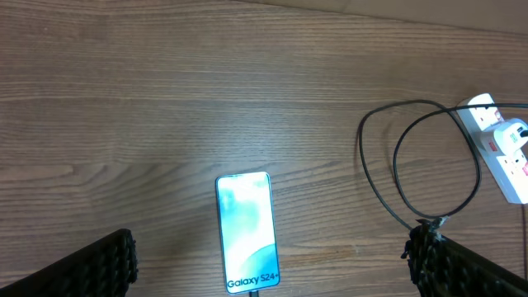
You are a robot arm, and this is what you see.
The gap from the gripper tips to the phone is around 29.2 centimetres.
